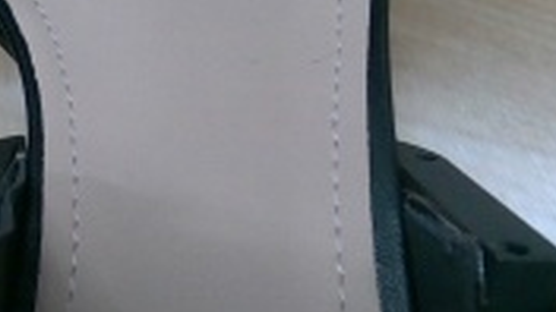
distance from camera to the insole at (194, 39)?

0.085 m

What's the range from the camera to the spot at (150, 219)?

0.077 m

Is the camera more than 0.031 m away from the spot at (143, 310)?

yes

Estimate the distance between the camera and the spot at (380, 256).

0.082 m

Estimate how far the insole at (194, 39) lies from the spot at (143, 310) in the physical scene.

0.034 m

